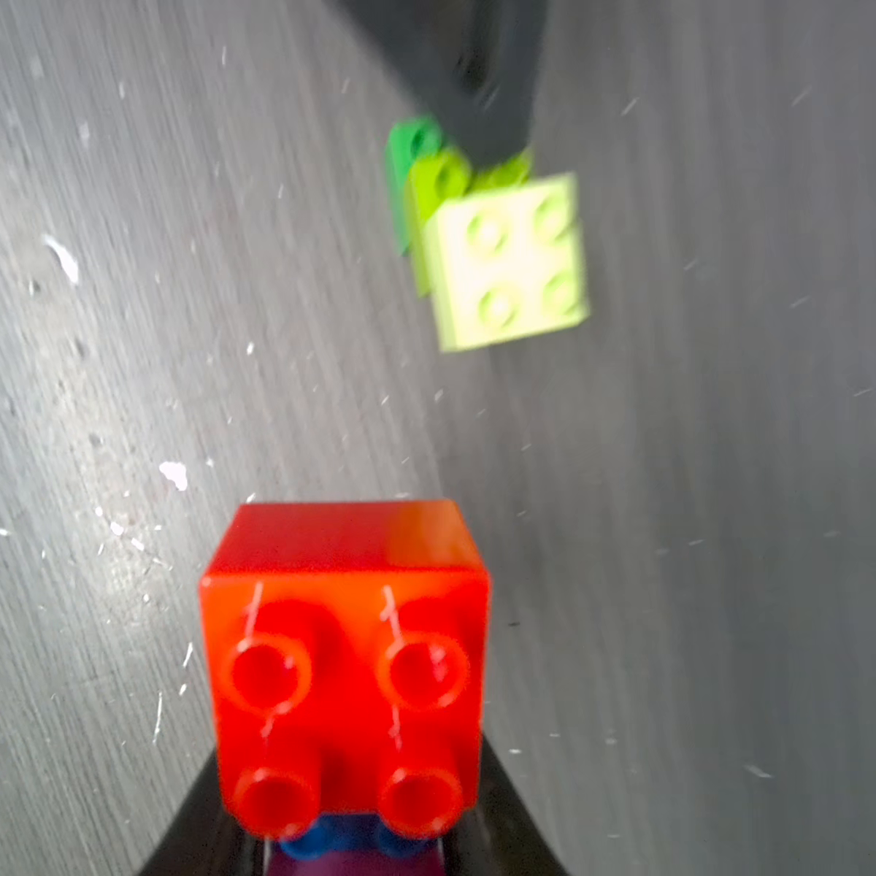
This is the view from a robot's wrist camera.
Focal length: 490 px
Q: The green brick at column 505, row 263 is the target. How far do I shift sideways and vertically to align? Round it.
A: 3 centimetres right, 7 centimetres up.
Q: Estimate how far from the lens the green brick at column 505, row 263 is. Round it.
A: Around 12 centimetres.
